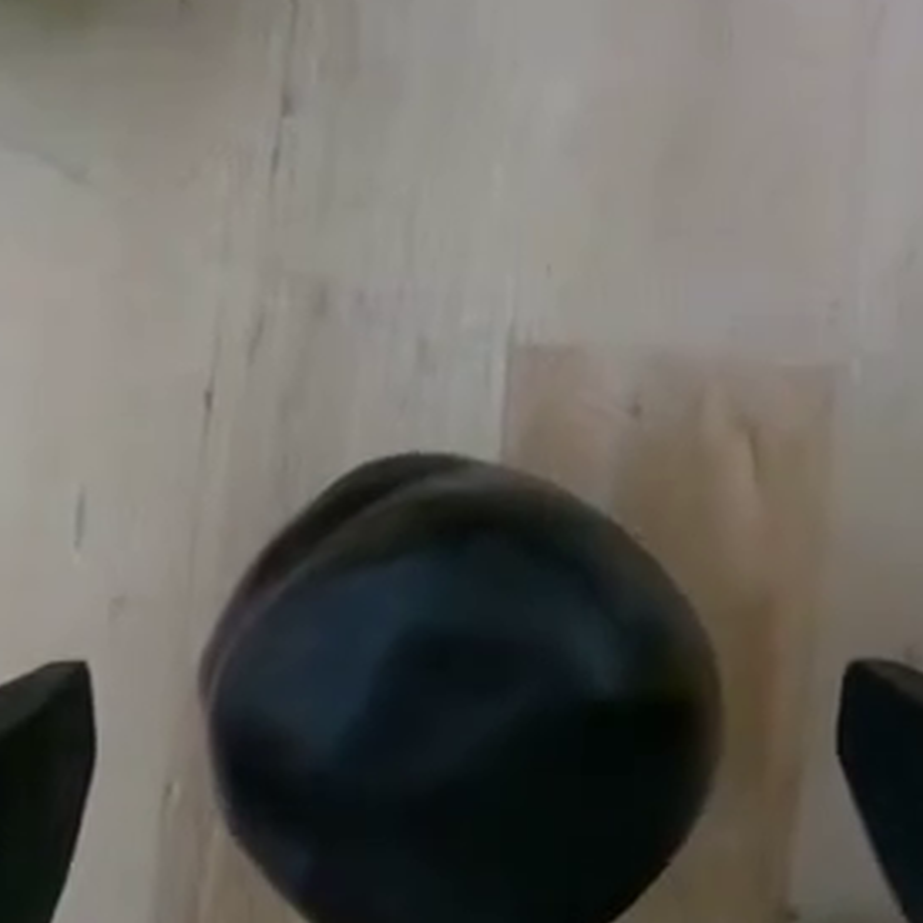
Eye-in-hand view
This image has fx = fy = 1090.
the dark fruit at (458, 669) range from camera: 100 millimeters.
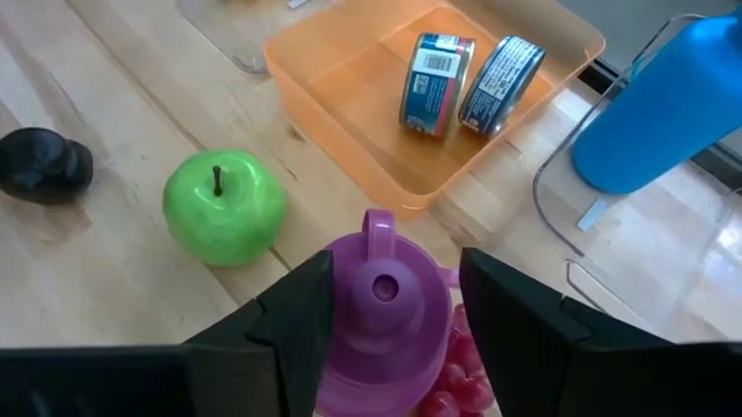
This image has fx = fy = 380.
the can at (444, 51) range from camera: 287 millimeters.
